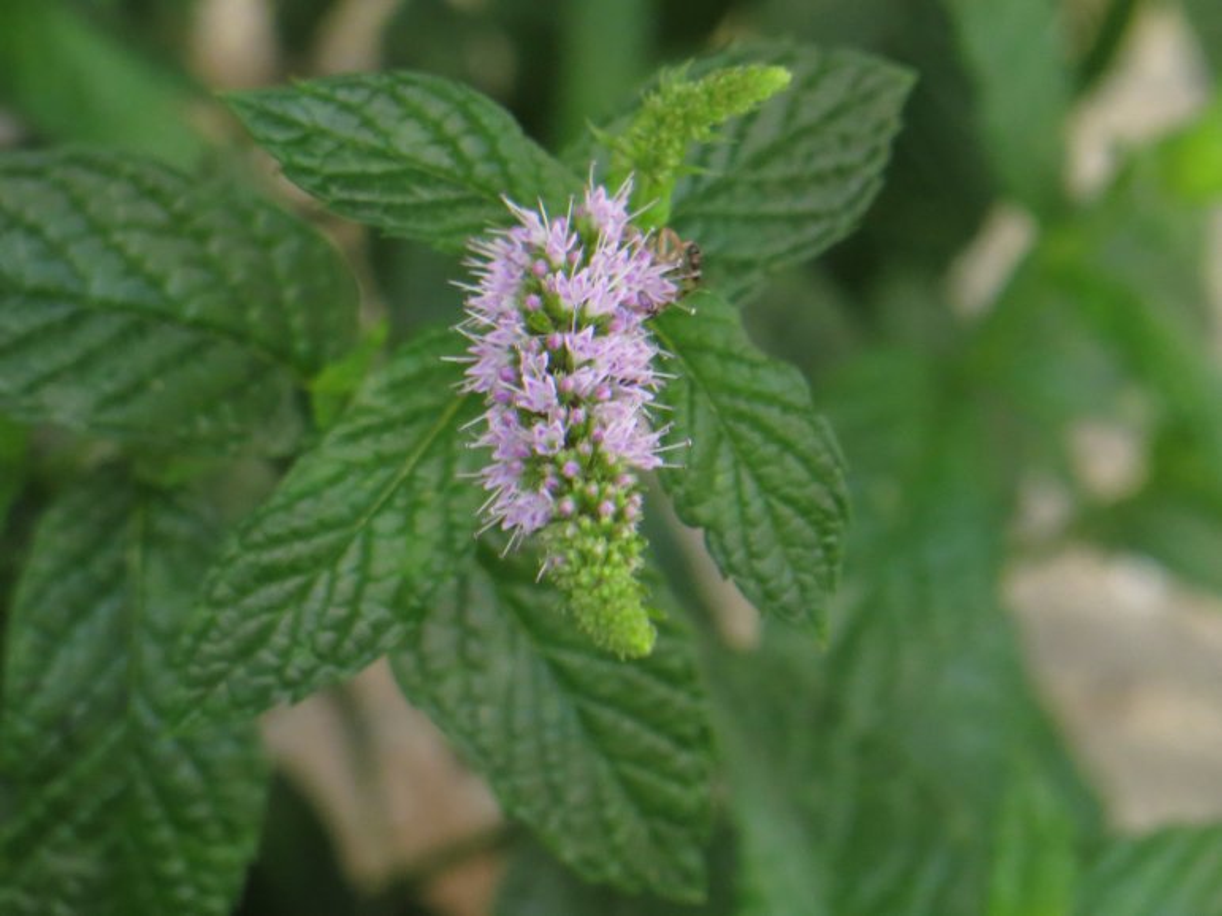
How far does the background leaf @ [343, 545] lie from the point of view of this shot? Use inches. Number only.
9.0

